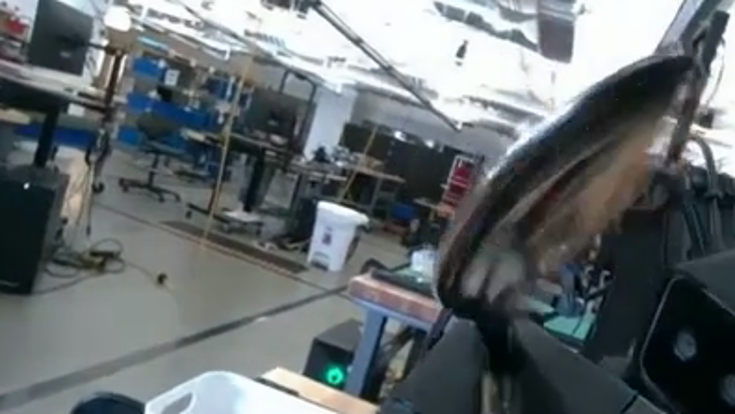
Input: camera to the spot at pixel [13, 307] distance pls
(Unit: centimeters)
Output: About 313.5 centimeters
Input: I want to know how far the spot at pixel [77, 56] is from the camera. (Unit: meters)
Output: About 4.060 meters
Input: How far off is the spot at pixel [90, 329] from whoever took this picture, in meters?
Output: About 3.105 meters
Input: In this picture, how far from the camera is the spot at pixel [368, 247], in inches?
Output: About 213.0 inches
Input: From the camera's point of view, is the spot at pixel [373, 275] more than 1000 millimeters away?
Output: Yep
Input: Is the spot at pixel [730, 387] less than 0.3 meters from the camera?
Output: Yep
